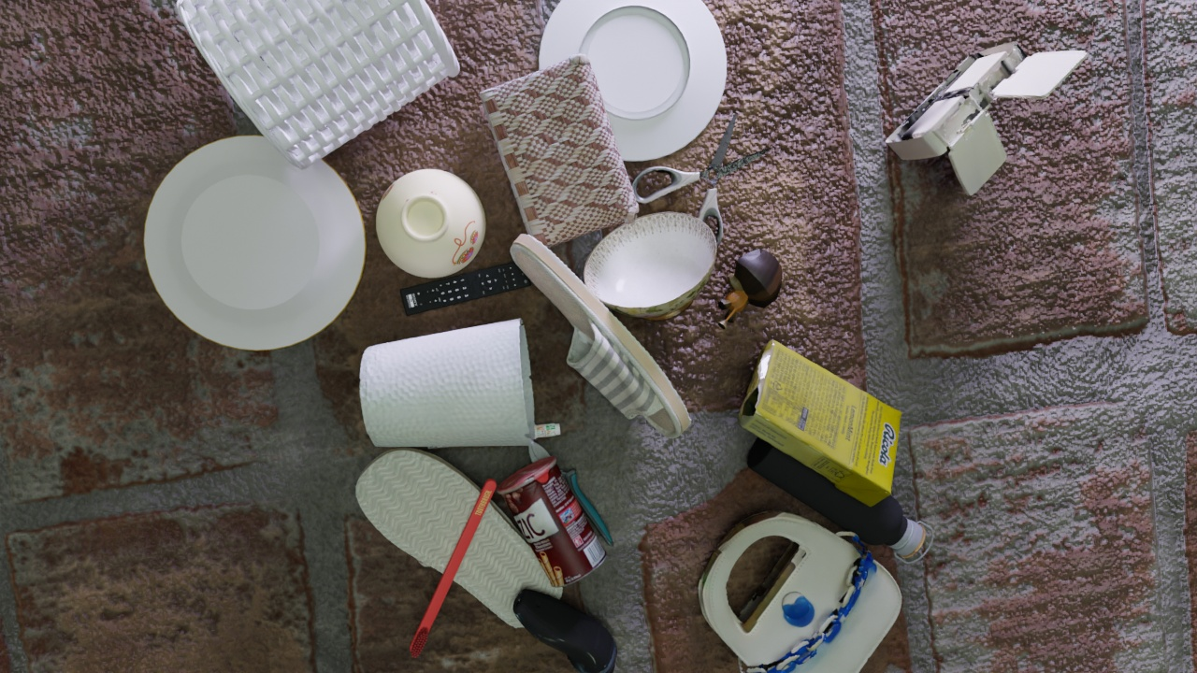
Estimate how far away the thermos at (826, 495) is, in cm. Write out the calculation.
Opposite edges: (747, 457), (930, 544)
True size parallel to the image plane ≈ 22.9 cm
Size in the image = √((930 - 747)² + (544 - 457)²) = 203 px
Focal length ≈ 860 px
Distance from the camera = focal length · true size / size in the image = 860 · 22.9 / 203 = 97.0 cm
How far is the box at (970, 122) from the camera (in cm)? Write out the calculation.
Opposite edges: (1085, 52), (960, 184)
True size parallel to the image plane ≈ 19.1 cm
Size in the image = √((1085 - 960)² + (184 - 52)²) = 182 px
Distance from the camera = focal length · true size / size in the image = 860 · 19.1 / 182 = 90.3 cm
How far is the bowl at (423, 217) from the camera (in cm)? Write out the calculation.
Opposite edges: (375, 224), (485, 224)
True size parallel to the image plane ≈ 11.6 cm
Size in the image = 485 - 375 = 110 px
Distance from the camera = focal length · true size / size in the image = 860 · 11.6 / 110 = 90.7 cm
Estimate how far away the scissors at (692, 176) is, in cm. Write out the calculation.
Opposite edges: (768, 149), (717, 245)
True size parallel to the image plane ≈ 12.1 cm
Size in the image = √((768 - 717)² + (245 - 149)²) = 109 px
Distance from the camera = focal length · true size / size in the image = 860 · 12.1 / 109 = 95.5 cm
